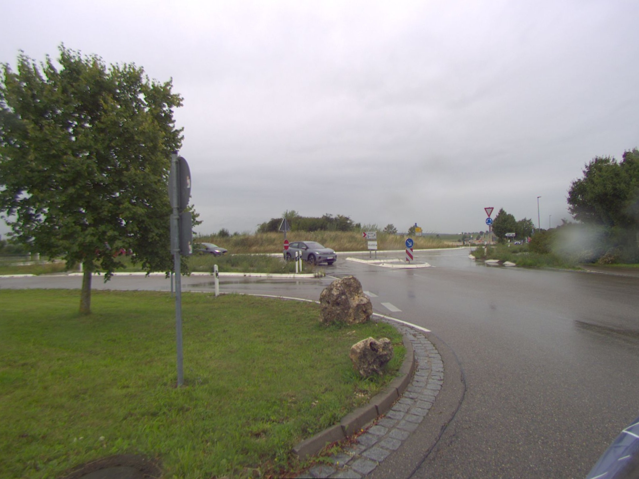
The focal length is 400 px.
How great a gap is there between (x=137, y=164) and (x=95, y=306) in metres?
4.87

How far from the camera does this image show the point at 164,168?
916 cm

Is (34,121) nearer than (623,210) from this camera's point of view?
Yes

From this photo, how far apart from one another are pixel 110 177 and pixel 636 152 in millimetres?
25356

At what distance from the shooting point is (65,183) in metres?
7.70

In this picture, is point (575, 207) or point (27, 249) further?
point (575, 207)

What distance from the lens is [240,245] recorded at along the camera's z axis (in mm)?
44154

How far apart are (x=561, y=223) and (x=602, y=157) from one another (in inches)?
266

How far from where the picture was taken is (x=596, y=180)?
26.7 m

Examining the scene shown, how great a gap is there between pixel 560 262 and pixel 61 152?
906 inches

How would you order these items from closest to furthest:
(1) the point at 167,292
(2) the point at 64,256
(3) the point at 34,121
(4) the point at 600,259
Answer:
1. (2) the point at 64,256
2. (3) the point at 34,121
3. (1) the point at 167,292
4. (4) the point at 600,259

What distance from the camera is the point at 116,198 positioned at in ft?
27.1

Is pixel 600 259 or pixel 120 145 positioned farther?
pixel 600 259

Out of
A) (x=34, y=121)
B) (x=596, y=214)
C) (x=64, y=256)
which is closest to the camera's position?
(x=64, y=256)

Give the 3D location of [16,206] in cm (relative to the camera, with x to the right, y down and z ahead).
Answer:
(-653, -69, 848)

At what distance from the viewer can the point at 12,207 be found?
27.7ft

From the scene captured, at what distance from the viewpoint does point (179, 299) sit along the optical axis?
45.1 ft

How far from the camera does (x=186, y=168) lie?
4299 mm

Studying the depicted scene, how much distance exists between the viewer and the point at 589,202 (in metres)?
26.7

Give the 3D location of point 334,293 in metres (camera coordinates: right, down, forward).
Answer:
(0.27, 0.97, 7.34)

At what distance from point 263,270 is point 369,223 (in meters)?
39.2

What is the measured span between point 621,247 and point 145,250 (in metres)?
24.9

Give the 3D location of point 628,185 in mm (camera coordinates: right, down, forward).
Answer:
(15519, -2641, 20027)
